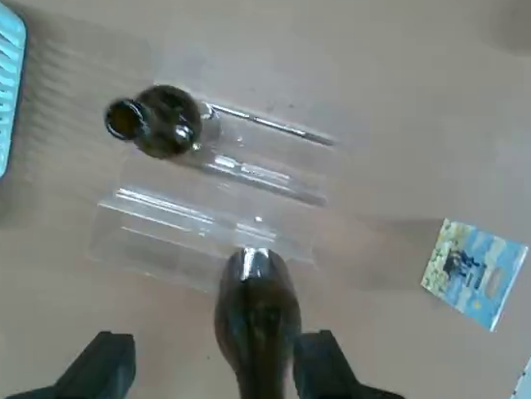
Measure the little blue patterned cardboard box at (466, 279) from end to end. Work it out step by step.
Actual size ≈ 11.9 cm
Endpoints: (455, 307), (487, 232)
Size in the image = √((487 - 455)² + (307 - 232)²) = 82 px
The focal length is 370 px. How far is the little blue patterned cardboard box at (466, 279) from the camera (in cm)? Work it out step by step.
Distance = focal length · actual size / size in the image = 370 · 11.9 / 82 = 53.7 cm
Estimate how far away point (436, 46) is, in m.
0.562
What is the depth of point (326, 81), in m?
0.572
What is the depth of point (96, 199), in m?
0.610
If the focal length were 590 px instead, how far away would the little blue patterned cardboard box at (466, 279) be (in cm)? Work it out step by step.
Distance = focal length · actual size / size in the image = 590 · 11.9 / 82 = 85.6 cm
